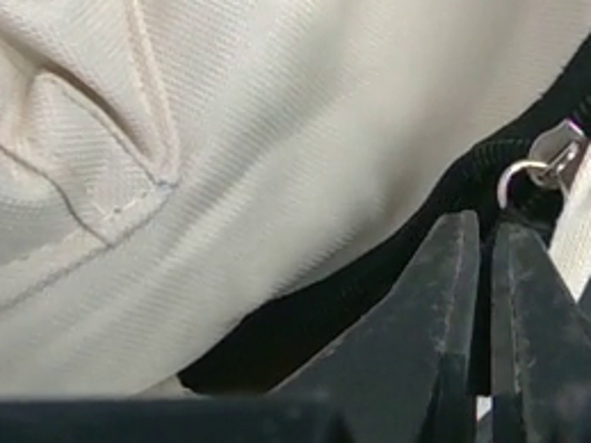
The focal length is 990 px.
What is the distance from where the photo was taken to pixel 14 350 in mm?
179

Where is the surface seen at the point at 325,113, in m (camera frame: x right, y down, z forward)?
(0.006, -0.021, 0.190)

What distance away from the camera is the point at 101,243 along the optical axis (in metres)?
0.18

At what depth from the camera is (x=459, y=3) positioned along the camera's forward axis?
19.7cm

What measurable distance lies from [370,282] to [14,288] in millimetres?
61

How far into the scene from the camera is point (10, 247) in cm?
17.4

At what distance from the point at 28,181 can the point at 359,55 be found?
6.4 centimetres

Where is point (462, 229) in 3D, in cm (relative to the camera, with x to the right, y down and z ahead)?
(2.4, 0.1, 13.9)

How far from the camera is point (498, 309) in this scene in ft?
0.36

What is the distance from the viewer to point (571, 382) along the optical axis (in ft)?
0.28

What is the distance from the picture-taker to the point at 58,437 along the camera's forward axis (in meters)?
0.04

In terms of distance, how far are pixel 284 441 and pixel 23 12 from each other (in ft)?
0.45

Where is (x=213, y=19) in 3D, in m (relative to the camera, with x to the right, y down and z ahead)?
(-0.014, -0.036, 0.176)

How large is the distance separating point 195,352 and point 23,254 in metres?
0.04

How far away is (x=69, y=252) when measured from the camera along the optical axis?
0.18 meters

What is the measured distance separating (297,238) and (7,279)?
0.05m

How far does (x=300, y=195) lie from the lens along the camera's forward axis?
0.19 metres
